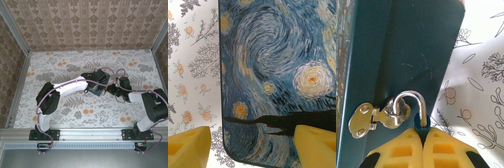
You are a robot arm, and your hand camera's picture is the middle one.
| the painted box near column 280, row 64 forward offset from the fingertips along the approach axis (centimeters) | 2.6 |
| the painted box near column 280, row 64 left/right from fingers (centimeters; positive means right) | +1.8 |
